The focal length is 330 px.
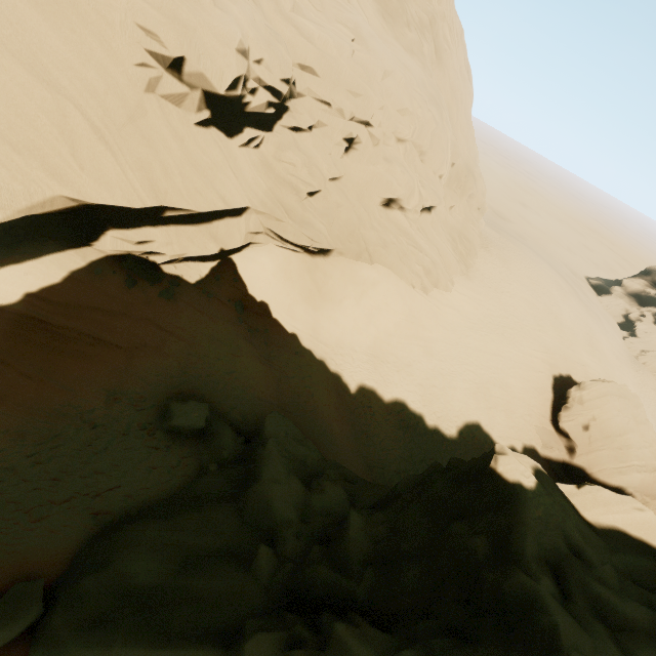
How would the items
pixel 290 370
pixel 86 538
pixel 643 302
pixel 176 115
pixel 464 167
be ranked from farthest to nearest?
pixel 643 302, pixel 464 167, pixel 290 370, pixel 176 115, pixel 86 538

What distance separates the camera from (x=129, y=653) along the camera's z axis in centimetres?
691

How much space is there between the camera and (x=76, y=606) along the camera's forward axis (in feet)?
24.7

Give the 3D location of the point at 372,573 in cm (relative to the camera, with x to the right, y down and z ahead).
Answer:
(114, 630, 841)

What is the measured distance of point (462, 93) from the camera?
28797 millimetres

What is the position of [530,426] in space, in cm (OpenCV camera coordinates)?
(1662, 812, 2692)

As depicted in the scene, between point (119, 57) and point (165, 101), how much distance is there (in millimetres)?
1866

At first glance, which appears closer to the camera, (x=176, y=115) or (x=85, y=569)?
(x=85, y=569)

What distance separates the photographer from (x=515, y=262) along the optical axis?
41.2m

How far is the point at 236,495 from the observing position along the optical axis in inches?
438

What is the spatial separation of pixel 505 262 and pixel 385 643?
40.7 metres

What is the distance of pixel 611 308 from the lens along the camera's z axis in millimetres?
67812

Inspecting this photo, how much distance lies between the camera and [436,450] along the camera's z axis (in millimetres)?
21781

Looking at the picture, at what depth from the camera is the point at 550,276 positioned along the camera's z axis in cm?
4669

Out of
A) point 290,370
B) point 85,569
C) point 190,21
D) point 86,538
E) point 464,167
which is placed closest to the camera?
point 85,569

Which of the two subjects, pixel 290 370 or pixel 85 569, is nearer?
pixel 85 569

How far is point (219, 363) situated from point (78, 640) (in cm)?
998

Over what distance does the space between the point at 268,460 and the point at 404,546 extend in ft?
17.5

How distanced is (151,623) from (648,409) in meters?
55.6

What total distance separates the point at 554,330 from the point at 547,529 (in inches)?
1358

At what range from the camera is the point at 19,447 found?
32.7 feet

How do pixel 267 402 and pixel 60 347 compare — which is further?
pixel 267 402

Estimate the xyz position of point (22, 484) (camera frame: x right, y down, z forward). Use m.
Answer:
(-8.82, 4.51, 9.45)
